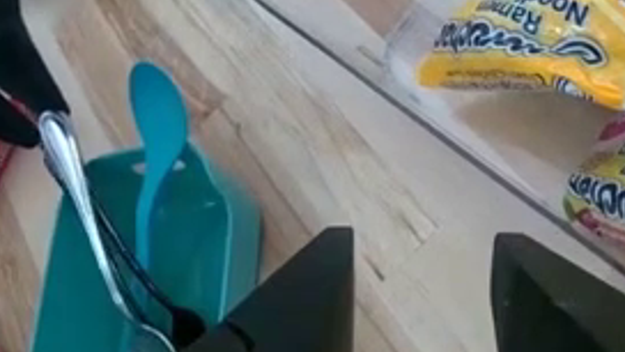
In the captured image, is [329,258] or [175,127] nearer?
[329,258]

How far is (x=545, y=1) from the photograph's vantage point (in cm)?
27.7

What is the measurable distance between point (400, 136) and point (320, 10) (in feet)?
0.352

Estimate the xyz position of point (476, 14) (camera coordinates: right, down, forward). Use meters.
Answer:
(0.068, -0.067, 0.303)

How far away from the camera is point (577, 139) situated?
1.092ft

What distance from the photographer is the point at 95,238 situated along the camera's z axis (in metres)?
0.400

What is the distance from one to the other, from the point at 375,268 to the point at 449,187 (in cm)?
5.3

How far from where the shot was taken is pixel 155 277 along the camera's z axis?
0.405 meters

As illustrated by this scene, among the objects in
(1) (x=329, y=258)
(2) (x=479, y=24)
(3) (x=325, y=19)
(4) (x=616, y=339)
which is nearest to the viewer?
(4) (x=616, y=339)

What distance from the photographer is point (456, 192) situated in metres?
0.358

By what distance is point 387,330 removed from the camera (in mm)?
354

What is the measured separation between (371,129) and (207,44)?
0.483 ft

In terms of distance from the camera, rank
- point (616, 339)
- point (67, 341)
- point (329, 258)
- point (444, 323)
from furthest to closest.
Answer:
point (67, 341) → point (444, 323) → point (329, 258) → point (616, 339)

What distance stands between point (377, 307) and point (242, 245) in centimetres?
7.6

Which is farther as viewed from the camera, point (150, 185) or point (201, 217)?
point (201, 217)

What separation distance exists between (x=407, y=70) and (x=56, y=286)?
21.7 cm

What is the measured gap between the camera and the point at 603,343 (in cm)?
6.9

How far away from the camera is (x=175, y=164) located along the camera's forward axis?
37.8 cm

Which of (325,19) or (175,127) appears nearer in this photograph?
(175,127)

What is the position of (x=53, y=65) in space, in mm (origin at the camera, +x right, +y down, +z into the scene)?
(-195, -84, 571)

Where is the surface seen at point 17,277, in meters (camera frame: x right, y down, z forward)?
(-0.194, 0.066, 0.509)

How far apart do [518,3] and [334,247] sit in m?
0.219

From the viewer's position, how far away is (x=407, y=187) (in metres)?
0.373
